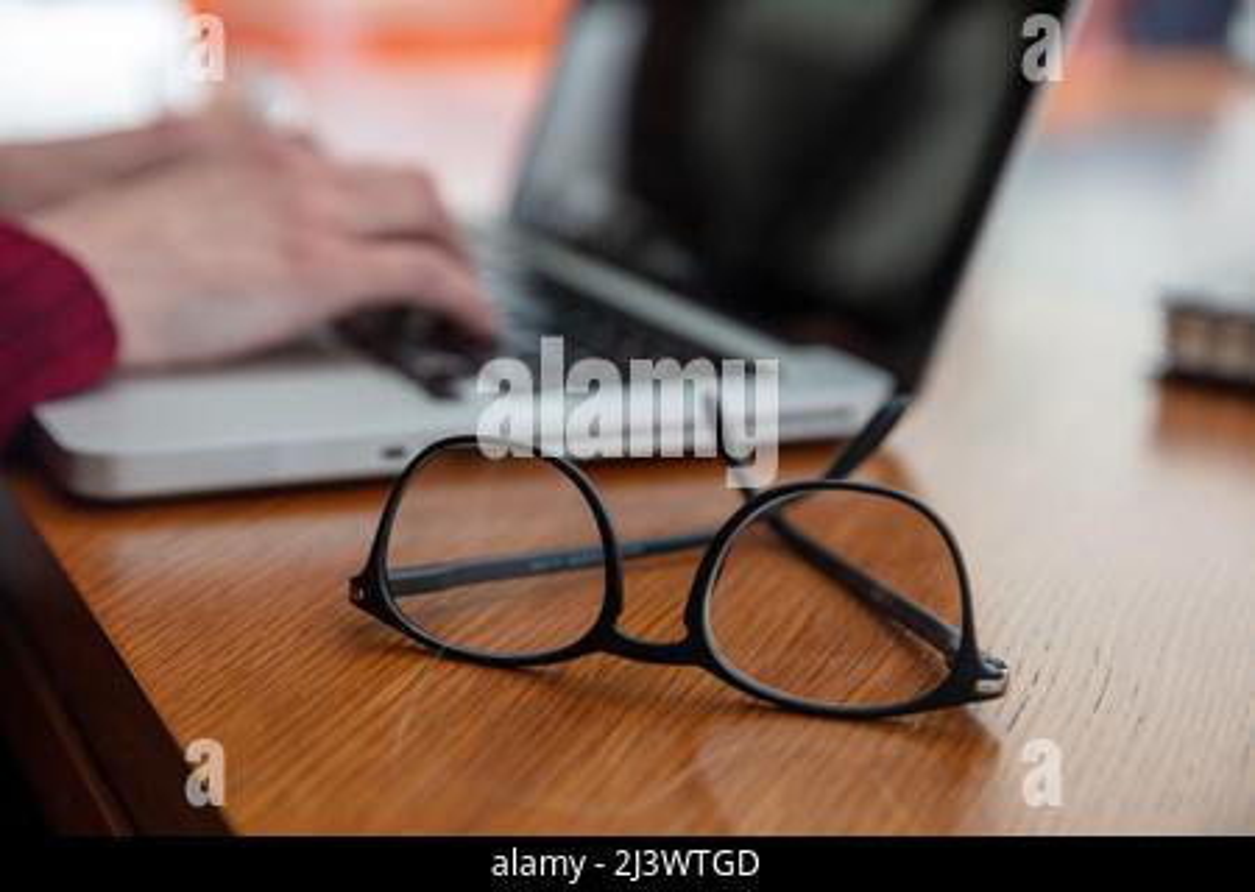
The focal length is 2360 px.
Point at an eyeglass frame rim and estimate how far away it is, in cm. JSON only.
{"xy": [695, 603], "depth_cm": 51.5}
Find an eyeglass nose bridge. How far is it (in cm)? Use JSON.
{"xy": [653, 650], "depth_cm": 52.2}
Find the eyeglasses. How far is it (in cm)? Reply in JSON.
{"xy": [751, 589], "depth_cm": 56.8}
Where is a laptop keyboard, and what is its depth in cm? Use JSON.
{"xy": [520, 335], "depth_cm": 71.8}
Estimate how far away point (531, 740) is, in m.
0.497
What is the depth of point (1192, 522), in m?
0.629
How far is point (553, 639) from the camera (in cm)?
53.6
